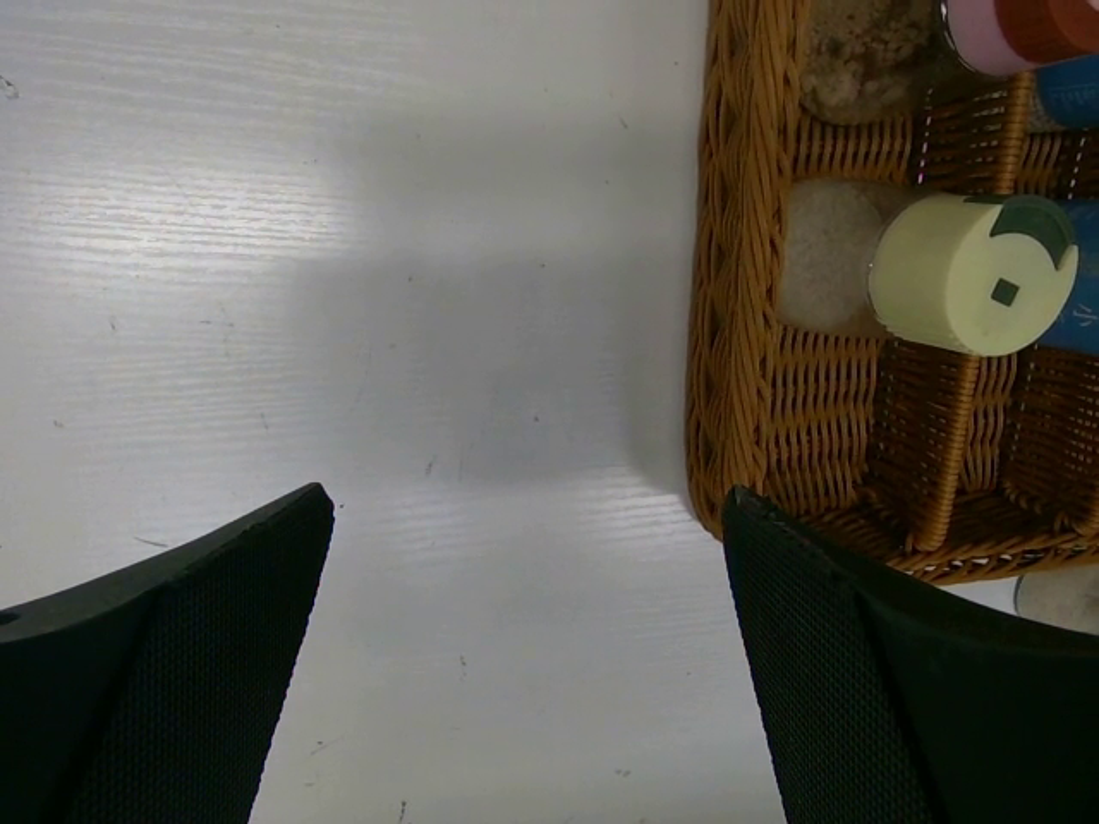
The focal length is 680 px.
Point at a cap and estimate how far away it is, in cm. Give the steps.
Pixel: (971, 273)
Edges: (972, 352), (975, 198)
Apparent span = √((975 − 972)² + (352 − 198)²) = 154 px
True span ≈ 4.5 cm
Distance = focal length × true span ÷ apparent span = 680 × 4.5 ÷ 154 = 19.9 cm
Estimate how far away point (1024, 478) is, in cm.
34.2
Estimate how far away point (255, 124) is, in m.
0.239
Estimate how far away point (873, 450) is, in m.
0.332
